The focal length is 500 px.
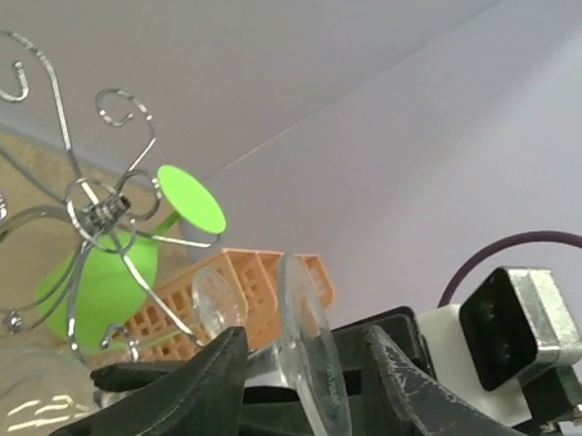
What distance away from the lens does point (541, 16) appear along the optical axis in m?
0.90

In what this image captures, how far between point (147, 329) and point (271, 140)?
57.2cm

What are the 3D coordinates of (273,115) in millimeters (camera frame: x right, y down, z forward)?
(-34, -203, 1016)

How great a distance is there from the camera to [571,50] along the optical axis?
2.821 ft

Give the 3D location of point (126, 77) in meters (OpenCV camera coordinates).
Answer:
(-0.254, -0.216, 0.812)

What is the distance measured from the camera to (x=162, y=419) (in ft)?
0.26

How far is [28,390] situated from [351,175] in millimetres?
861

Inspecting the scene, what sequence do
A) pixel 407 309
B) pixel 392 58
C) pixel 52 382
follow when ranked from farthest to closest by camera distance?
1. pixel 392 58
2. pixel 407 309
3. pixel 52 382

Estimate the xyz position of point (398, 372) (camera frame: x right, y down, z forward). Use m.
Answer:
(0.022, 0.032, 0.100)

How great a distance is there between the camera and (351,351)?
0.642ft

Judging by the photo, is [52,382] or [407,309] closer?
[52,382]

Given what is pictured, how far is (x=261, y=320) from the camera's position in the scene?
64.7cm

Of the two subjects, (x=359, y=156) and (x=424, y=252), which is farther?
(x=359, y=156)

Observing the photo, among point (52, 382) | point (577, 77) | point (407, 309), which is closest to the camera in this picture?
point (52, 382)

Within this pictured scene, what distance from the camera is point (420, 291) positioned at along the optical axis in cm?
87.8

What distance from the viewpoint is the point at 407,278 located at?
0.89 m

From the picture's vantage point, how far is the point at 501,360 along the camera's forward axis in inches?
7.27

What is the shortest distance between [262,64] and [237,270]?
400 mm

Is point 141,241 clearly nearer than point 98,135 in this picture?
Yes

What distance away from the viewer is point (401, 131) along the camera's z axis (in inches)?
37.97

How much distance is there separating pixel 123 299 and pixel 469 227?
0.62 metres

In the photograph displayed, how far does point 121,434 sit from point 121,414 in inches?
0.40

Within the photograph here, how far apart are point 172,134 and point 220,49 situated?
21.5 cm
